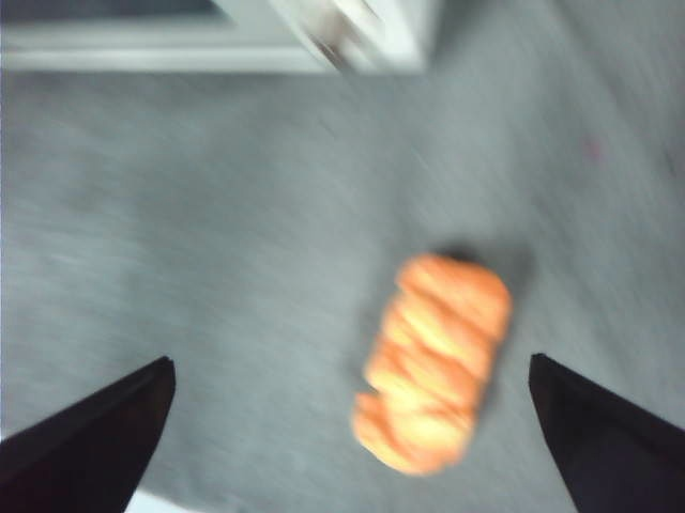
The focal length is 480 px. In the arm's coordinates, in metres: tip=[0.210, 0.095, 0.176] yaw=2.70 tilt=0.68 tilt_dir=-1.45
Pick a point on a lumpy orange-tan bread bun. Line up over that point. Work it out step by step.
Lumpy orange-tan bread bun: pixel (443, 328)
Going straight down, the gripper lands at: (450, 361)
Gap right in the image ≈ -0.003 m
Gap up in the image ≈ 0.015 m
Image right, in the arm's axes = (cos(yaw), sin(yaw)) = (cos(2.70), sin(2.70)) = (-0.904, 0.427)
Image up, in the arm's axes = (-sin(yaw), cos(yaw)) = (-0.427, -0.904)
Move = gap right × image right + gap up × image up = -0.003 × (-0.904, 0.427) + 0.015 × (-0.427, -0.904) = (-0.004, -0.015) m
Target = tip + move = (0.210, 0.095) + (-0.004, -0.015) = (0.206, 0.080) m
Distance to move = √((-0.004)² + (-0.015)²) = 0.016 m
Lined up already (within 0.02 m)? 0.016 < 0.02, so yes
